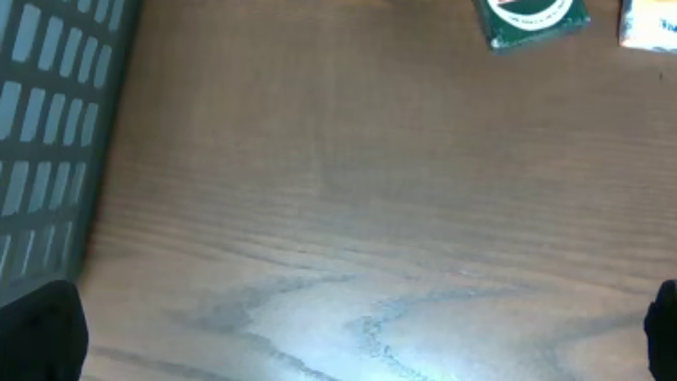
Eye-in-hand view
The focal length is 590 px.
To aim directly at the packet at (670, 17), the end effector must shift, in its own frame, down.
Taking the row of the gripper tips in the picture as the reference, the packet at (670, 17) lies above it.
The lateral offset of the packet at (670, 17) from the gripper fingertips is 19.3 cm right.
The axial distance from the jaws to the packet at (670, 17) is 27.9 cm.
